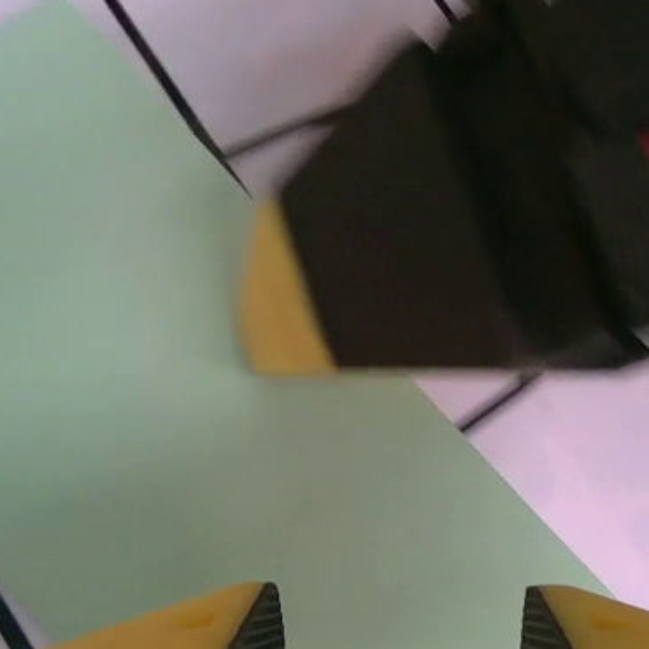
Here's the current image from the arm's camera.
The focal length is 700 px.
how far is the green paper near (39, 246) off the gripper centerline, left or right?
Left 90 mm
Measured only along the gripper's pointing direction, how far away from the fingertips is the green paper?
Approximately 98 mm
Looking at the wrist feed, should the fingers be moved up or down to point at the green paper?
Up
